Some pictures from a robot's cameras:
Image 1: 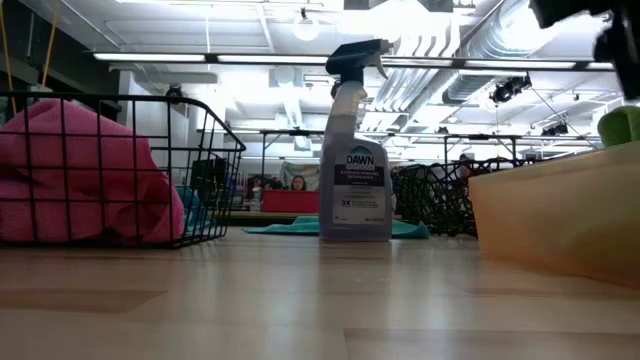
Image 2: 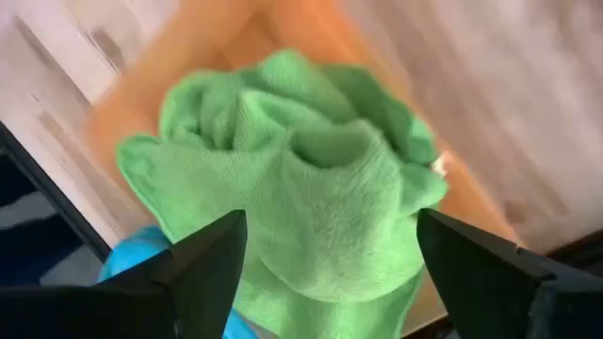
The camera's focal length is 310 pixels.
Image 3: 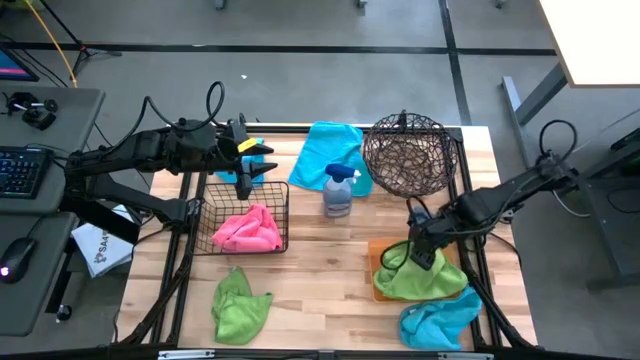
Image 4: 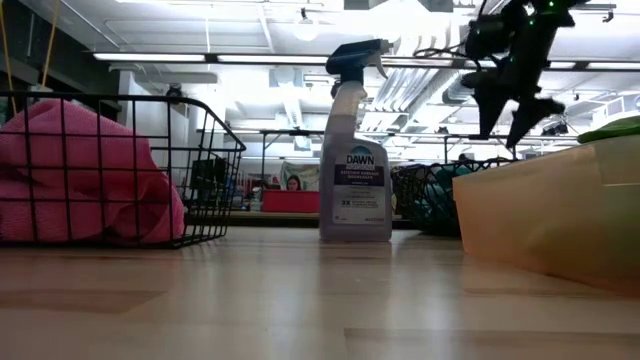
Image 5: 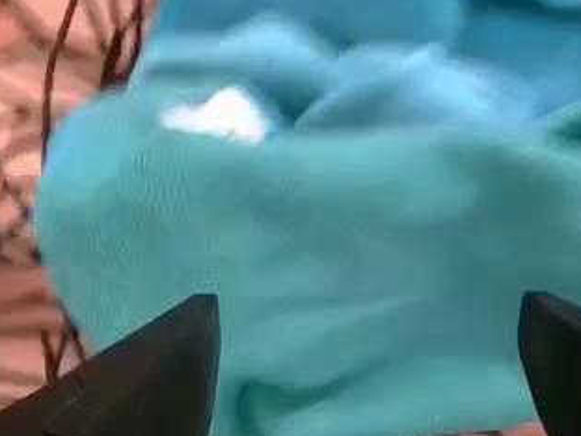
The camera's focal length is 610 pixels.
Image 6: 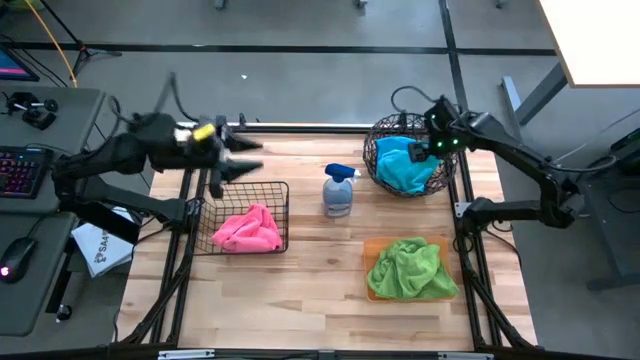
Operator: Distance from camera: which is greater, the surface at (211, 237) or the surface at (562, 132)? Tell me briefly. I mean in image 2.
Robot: The surface at (562, 132), it's more distant.
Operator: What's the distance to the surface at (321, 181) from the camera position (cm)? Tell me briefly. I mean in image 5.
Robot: That's 16.0 cm.
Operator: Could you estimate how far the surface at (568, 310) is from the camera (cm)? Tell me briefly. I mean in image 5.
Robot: Approximately 9.5 cm.
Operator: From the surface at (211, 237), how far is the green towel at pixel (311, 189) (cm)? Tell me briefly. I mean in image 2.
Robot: 8.2 cm
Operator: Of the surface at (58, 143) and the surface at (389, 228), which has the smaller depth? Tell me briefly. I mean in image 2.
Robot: The surface at (389, 228), I think.
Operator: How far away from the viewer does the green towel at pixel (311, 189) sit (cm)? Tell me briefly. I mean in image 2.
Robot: It's roughly 15.9 cm from the lens.
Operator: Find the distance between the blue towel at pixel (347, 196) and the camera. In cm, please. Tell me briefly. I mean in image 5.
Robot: Estimated at 16.0 cm.
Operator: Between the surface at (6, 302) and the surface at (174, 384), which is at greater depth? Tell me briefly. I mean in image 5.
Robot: The surface at (6, 302) is farther.
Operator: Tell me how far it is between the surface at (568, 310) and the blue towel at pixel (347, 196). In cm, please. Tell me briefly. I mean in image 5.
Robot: Just about 7.4 cm.
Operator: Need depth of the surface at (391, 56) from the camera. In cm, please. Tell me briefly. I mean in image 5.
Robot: The depth is 19.5 cm.
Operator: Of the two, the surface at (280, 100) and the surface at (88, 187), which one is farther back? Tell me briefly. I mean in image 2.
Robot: The surface at (88, 187) is the farther one.
